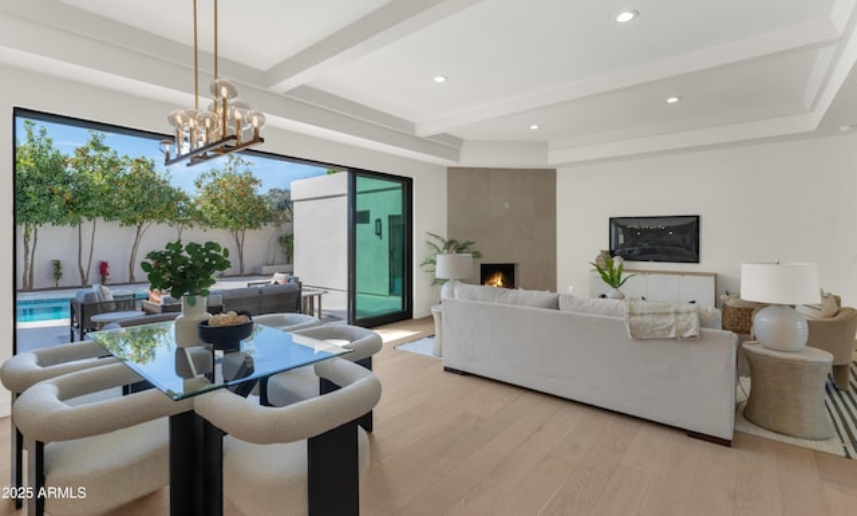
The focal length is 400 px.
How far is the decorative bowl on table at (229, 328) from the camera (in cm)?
191.8
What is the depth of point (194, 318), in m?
2.031
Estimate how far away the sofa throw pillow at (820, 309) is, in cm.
334.6
